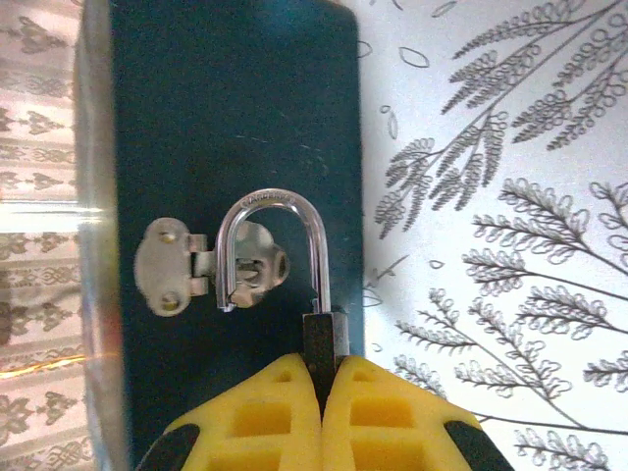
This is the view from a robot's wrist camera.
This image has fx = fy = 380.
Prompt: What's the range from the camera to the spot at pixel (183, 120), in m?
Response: 0.092 m

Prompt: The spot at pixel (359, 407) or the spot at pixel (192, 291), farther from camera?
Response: the spot at pixel (192, 291)

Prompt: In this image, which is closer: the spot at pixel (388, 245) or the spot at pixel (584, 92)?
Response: the spot at pixel (584, 92)

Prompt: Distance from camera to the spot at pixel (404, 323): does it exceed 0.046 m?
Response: yep

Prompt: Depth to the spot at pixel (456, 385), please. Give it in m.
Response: 0.101 m

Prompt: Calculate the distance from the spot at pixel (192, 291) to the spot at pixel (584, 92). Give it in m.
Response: 0.094 m

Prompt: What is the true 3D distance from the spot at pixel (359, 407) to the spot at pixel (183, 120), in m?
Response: 0.075 m

